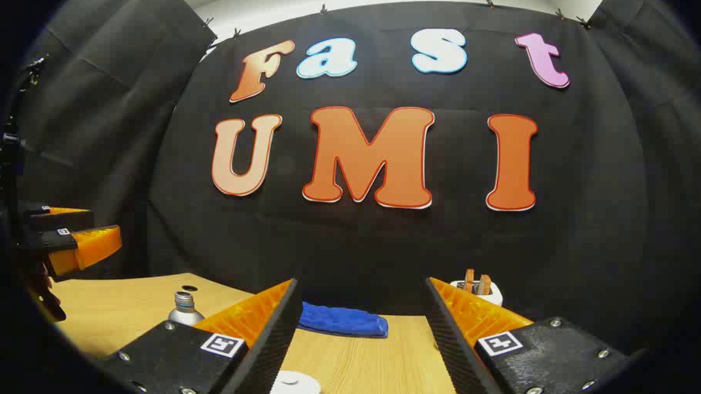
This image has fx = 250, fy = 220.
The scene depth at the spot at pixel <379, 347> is 481mm.
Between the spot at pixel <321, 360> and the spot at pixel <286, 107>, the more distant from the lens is the spot at pixel <286, 107>.
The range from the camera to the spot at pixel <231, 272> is 766mm.
